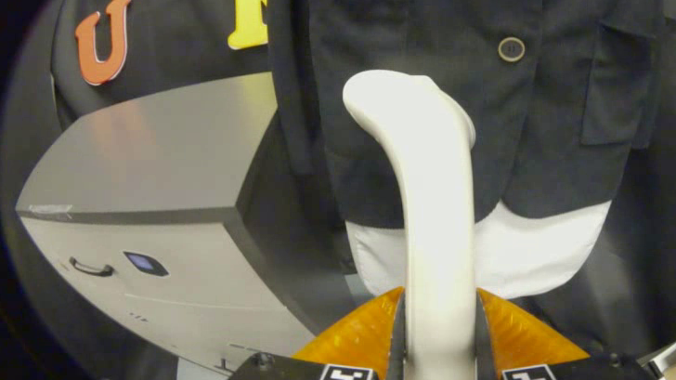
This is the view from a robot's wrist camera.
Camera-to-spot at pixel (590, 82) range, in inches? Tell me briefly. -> Looks like 7.3 inches.
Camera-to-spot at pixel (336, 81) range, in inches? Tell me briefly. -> Looks like 9.0 inches.
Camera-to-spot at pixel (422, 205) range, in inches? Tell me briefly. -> Looks like 4.7 inches.
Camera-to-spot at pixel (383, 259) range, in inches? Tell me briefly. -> Looks like 13.8 inches.
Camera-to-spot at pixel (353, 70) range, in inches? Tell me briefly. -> Looks like 8.6 inches.
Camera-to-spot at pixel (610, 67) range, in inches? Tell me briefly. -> Looks like 6.7 inches.
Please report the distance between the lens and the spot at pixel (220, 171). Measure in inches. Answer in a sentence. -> It's 9.0 inches away.
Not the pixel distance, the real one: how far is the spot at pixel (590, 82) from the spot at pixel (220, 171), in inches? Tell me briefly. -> Around 13.4 inches.
